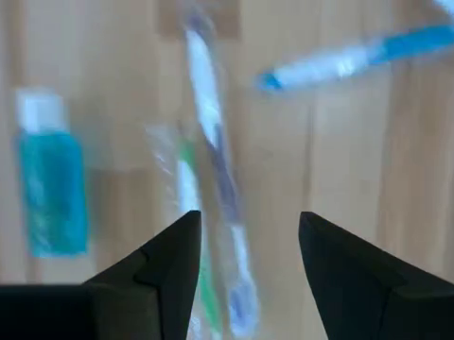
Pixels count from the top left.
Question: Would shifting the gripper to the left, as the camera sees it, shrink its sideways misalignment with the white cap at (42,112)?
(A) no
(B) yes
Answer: (B) yes

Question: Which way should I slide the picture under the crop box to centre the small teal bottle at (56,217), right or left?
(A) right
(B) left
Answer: (A) right

